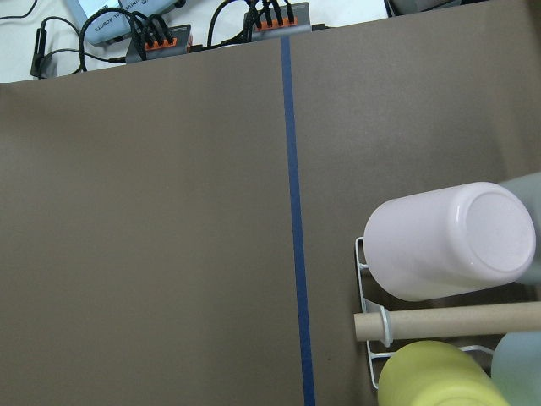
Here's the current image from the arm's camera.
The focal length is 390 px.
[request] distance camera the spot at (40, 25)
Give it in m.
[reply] 0.646 m or so.
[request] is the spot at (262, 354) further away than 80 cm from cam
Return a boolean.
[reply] False
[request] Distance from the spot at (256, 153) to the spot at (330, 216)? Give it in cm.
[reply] Roughly 10.4 cm.
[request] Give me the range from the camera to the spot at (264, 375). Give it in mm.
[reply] The depth is 366 mm.
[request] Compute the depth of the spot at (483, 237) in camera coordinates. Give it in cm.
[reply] The depth is 21.1 cm.
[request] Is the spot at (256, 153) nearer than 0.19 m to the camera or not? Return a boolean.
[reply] False
